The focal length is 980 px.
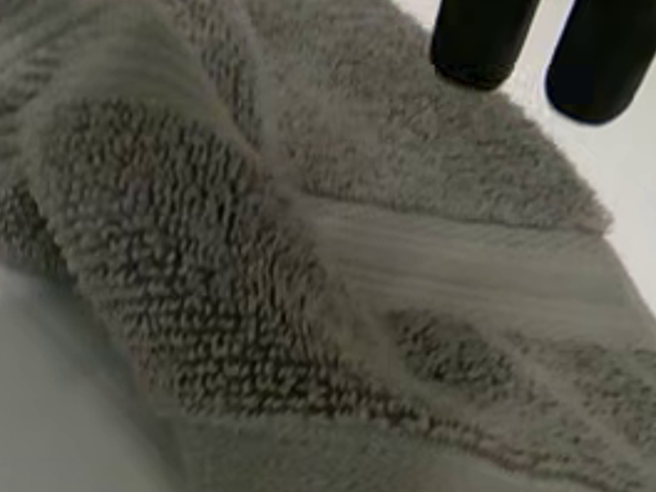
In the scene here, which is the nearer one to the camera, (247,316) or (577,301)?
(247,316)

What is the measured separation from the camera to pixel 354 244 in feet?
0.73

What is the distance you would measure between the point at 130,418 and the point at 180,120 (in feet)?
0.17

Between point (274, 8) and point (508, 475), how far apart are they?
0.515 feet

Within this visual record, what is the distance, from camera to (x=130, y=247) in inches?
5.99

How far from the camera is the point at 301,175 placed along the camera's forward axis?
9.08 inches

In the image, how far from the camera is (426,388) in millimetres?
178

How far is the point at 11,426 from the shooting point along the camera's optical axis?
146mm

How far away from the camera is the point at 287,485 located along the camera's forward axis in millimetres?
149

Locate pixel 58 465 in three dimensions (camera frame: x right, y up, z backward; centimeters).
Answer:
(-4.1, -3.3, -14.5)

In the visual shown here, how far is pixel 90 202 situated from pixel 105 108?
19mm

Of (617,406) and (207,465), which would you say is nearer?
(207,465)

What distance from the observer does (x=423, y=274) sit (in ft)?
0.74

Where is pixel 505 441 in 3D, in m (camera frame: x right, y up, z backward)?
(0.031, -0.034, -0.175)

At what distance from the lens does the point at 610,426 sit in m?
0.21

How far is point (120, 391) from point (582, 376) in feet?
0.37

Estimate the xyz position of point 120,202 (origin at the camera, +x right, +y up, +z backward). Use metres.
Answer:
(-0.033, 0.007, -0.155)

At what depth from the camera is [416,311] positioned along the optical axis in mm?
212

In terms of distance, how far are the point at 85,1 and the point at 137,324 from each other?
6.7 cm

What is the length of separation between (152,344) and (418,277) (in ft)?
0.30
